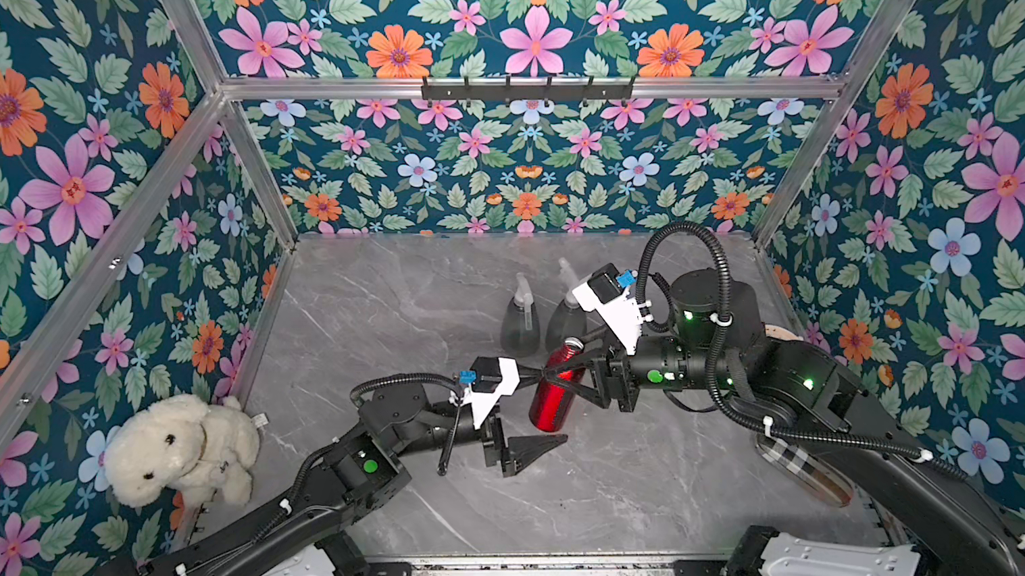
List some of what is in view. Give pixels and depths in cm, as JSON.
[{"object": "cream plush teddy bear", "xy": [176, 443], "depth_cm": 73.5}]
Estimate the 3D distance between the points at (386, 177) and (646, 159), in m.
0.589
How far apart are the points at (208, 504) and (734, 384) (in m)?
0.875
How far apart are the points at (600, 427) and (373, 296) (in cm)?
56.4
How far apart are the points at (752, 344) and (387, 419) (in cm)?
36.6
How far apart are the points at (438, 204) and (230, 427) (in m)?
0.640
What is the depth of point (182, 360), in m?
0.886
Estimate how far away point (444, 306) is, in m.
1.112
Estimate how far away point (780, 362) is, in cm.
45.2
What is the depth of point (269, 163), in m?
1.103
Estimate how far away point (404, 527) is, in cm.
81.6
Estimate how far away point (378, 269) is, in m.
1.172
